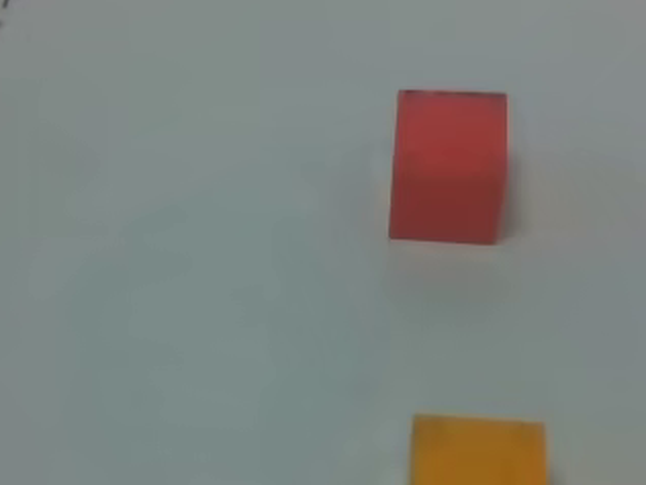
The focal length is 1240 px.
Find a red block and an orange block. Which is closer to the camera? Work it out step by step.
Red block: pixel (452, 136), depth: about 44.6 cm
Orange block: pixel (479, 483), depth: about 36.2 cm
Compare the depths: 36.2 < 44.6
Answer: orange block
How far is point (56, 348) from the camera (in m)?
0.436
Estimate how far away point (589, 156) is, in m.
0.497
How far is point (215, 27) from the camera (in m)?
0.545
